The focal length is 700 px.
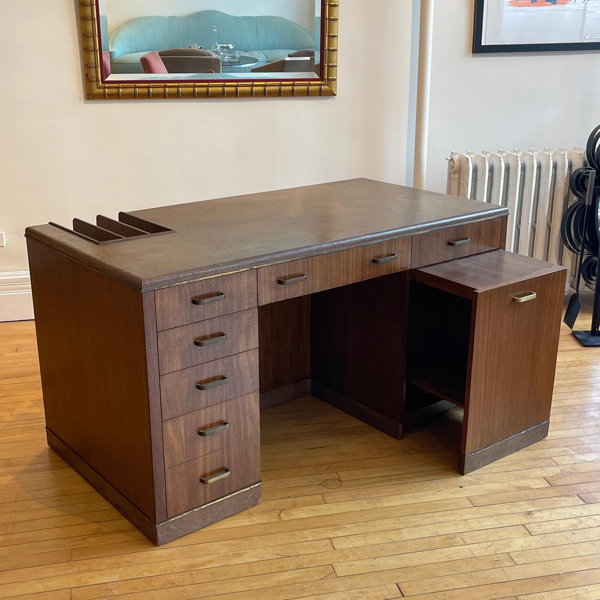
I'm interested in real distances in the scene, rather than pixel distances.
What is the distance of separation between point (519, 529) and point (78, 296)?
1469mm

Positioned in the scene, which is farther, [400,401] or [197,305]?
[400,401]

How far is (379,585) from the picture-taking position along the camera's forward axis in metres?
1.84

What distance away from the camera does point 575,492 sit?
2254mm

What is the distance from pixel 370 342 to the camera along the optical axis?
8.47ft

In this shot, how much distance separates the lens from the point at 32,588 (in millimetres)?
1813

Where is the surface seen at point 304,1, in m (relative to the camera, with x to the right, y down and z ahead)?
(0.02, -1.53, 3.58)

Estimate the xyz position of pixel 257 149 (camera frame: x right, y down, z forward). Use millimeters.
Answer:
(-230, -821, 3797)

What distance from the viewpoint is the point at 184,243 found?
2.06 meters

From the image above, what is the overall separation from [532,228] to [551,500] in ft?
6.75

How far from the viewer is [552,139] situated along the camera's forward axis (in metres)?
4.14

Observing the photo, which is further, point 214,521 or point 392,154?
point 392,154

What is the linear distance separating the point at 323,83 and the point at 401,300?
1801 millimetres

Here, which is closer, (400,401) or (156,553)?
(156,553)

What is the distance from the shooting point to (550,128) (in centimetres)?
412

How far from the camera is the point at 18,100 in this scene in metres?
3.39

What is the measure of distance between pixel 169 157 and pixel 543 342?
2.17 metres

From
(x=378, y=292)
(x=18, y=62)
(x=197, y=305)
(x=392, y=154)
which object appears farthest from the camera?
(x=392, y=154)

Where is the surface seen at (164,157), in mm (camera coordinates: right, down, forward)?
(-710, -743, 3650)

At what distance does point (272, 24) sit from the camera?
356 centimetres

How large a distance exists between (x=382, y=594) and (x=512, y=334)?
0.93 metres

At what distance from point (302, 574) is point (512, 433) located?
96 cm

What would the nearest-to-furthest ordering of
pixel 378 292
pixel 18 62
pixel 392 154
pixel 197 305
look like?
pixel 197 305 < pixel 378 292 < pixel 18 62 < pixel 392 154
